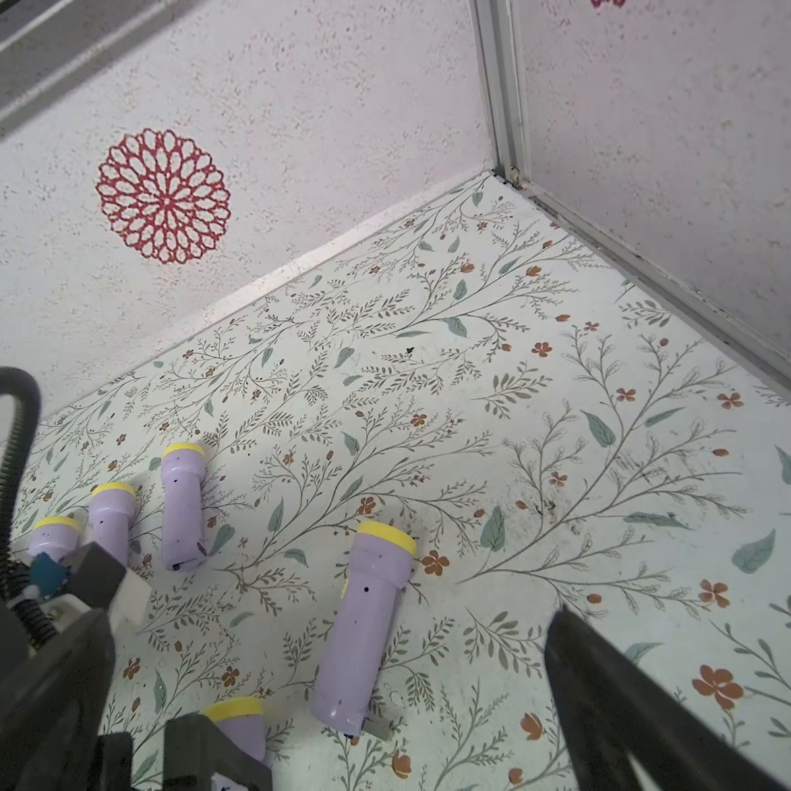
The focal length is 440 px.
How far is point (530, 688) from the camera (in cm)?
26.6
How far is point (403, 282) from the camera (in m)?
0.554
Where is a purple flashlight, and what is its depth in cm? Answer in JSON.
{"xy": [382, 556], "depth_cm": 30.9}
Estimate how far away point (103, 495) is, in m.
0.479
